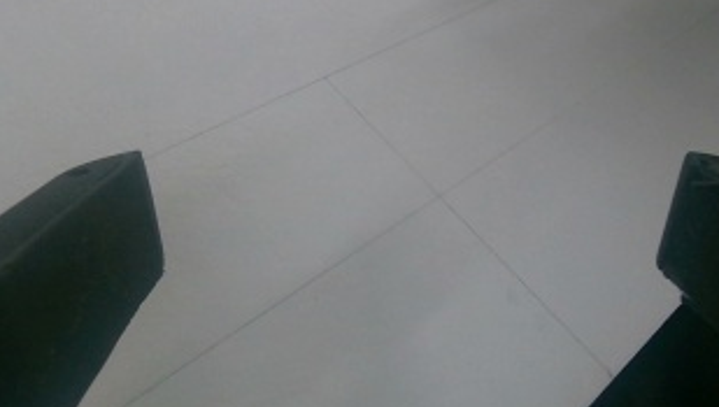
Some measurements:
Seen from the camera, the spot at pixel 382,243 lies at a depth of 22.6 cm.
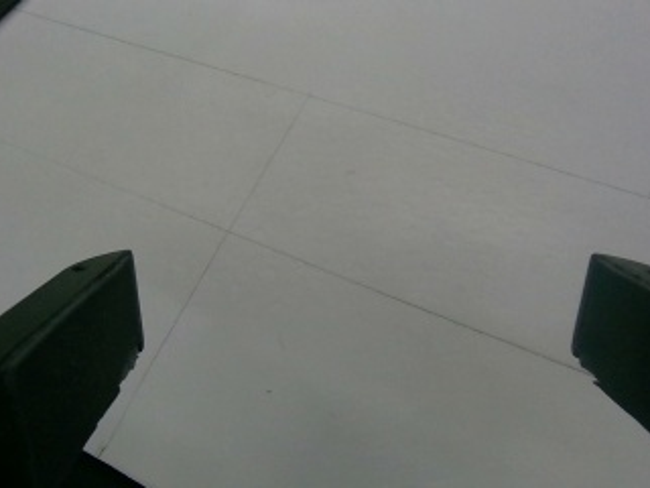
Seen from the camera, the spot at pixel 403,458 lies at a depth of 17.0 cm.
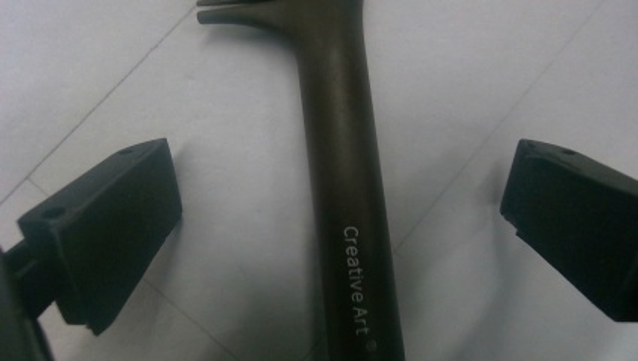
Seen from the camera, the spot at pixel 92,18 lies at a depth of 9.4 cm.
